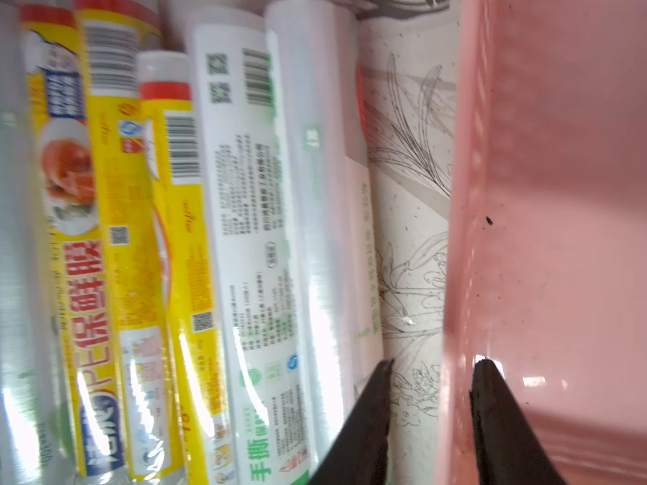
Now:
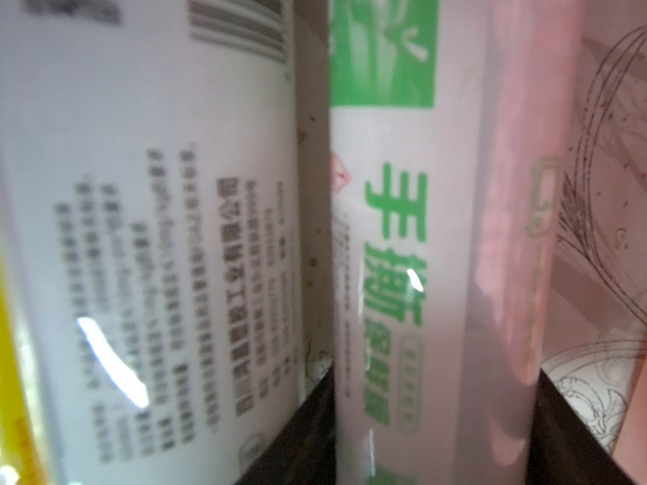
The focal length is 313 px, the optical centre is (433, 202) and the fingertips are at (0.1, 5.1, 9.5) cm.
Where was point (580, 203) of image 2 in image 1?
[425, 154]
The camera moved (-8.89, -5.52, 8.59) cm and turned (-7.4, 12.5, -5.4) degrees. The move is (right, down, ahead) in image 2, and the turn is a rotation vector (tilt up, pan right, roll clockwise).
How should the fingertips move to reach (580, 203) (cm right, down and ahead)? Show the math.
Match in image 1: (425, 154)
Lens distortion: small
Corrected for the turn = (425, 154) rotated by (7.4, -12.5, 5.4) degrees = (361, 105)
Disparity in x = 361 - 580 = -219 px
Pixels from centre = 361 - 433 = -72 px
Depth = (focal length * move right - pixels from centre * move ahead) / disparity = (313 * (-8.89) - (-72) * 8.59) / (-219) = (-2782.57 - (-618.48)) / (-219) = -2164.09 / (-219) = 9.9 cm
Right of the camera = (x - centre x) * depth / focal length = (580 - 433) * 9.9 / 313 = 4.6 cm
Down from the camera = (y - centre y) * depth / focal length = (203 - 202) * 9.9 / 313 = 0.0 cm
Offset = (right, down, depth) - fingertips = (4.6, 0.0, 9.9) - (0.1, 5.1, 9.5) = (4.5, -5.1, 0.4) cm
Would closing now pinch that exact spot? no
